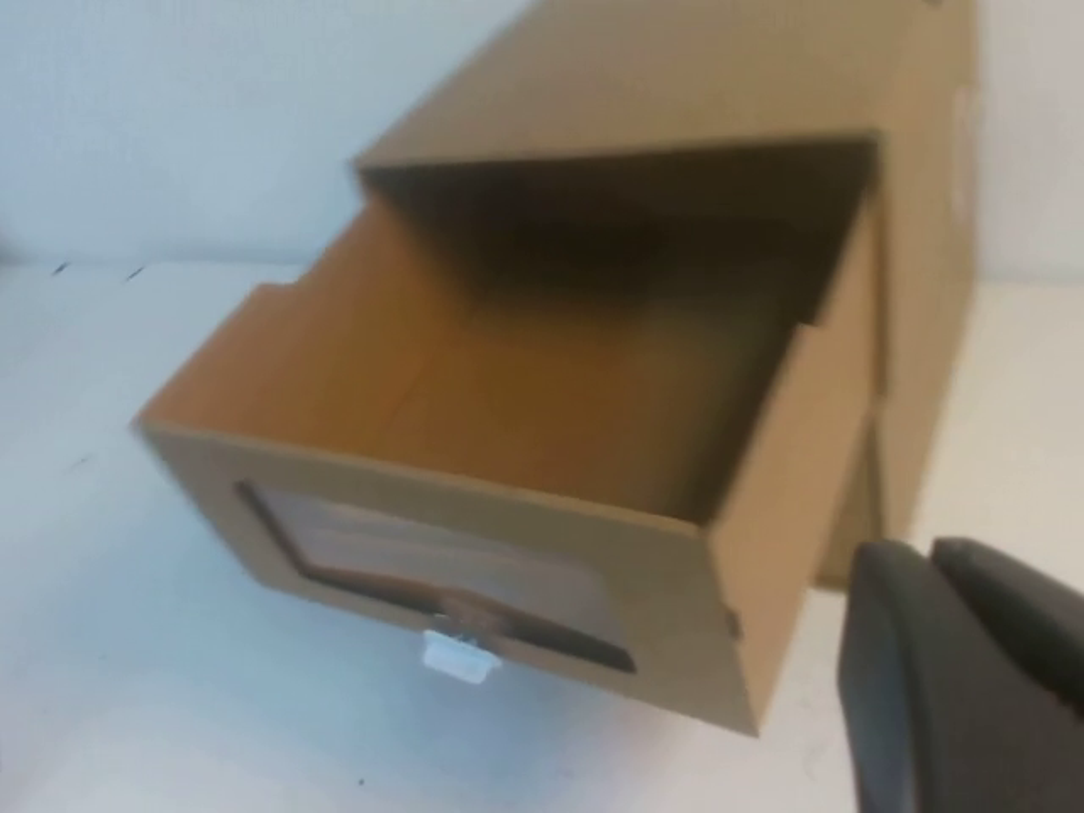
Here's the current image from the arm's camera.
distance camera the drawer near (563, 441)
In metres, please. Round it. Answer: ~0.55 metres.
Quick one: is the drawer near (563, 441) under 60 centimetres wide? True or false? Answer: True.
